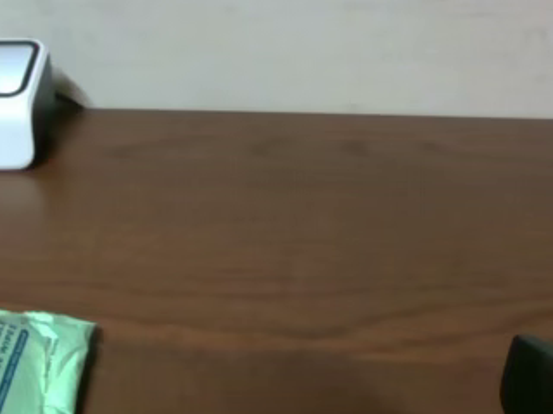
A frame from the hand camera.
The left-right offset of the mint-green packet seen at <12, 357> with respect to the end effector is 9.5 centimetres to the left.
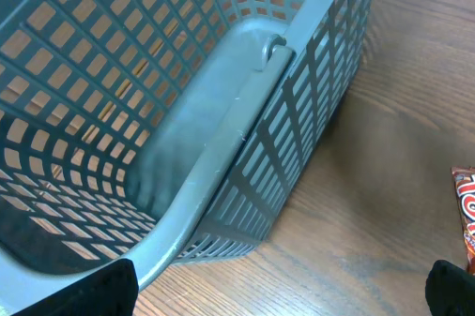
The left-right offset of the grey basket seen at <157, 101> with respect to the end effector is 17.8 centimetres to the left.
